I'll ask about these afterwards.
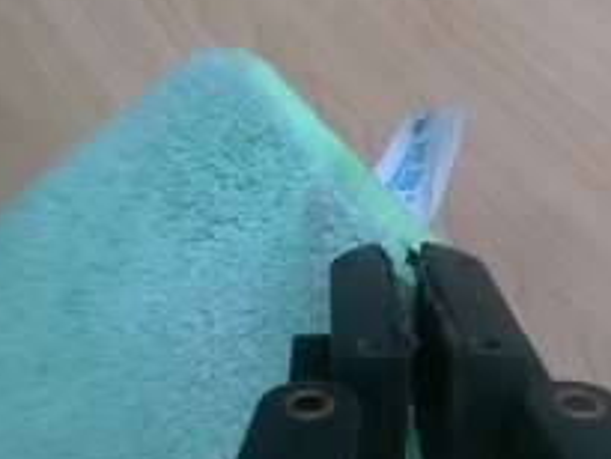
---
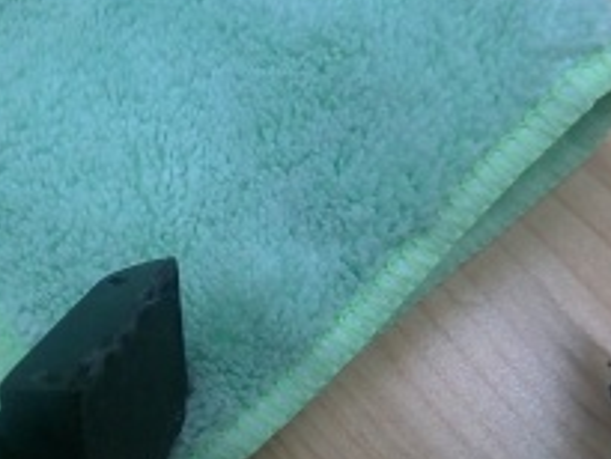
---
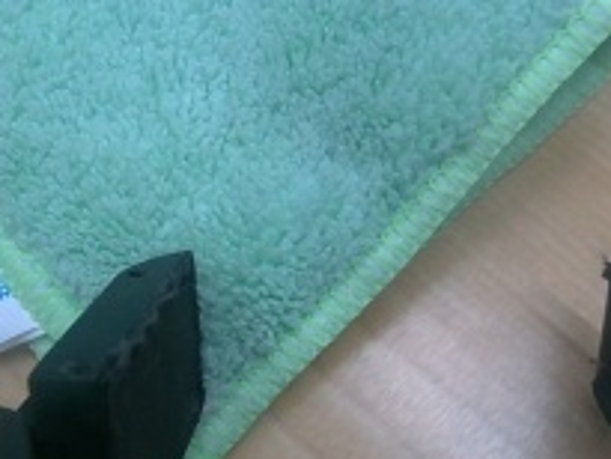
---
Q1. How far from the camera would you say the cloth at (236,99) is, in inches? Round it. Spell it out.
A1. Four inches

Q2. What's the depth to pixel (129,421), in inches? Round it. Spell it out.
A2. Three inches

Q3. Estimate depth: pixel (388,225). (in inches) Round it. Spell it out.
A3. Four inches

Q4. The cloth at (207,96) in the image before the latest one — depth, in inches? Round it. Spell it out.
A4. Four inches

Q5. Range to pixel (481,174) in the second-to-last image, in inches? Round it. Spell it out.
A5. Four inches

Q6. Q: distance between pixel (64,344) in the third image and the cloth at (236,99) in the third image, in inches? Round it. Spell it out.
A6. Two inches

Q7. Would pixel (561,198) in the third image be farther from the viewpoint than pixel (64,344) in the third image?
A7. Yep

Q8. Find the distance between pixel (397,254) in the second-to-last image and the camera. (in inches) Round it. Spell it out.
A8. Four inches

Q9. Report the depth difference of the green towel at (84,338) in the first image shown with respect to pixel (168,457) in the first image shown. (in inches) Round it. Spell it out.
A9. One inch

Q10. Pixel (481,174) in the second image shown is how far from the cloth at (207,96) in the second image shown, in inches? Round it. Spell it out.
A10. Two inches

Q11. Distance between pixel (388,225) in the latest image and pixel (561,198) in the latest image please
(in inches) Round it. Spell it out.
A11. Two inches

